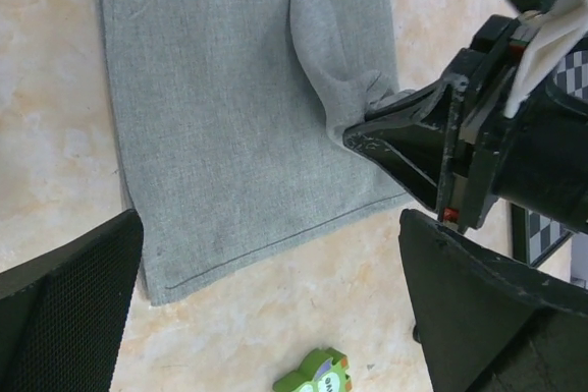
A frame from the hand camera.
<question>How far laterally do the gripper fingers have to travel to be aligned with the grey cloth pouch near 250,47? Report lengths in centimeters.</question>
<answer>1.6 cm to the left</answer>
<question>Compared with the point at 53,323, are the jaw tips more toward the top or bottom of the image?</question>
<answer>top</answer>
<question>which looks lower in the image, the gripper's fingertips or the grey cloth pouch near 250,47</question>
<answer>the gripper's fingertips</answer>
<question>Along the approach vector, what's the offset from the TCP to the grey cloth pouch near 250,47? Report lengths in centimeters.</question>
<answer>~18.8 cm</answer>
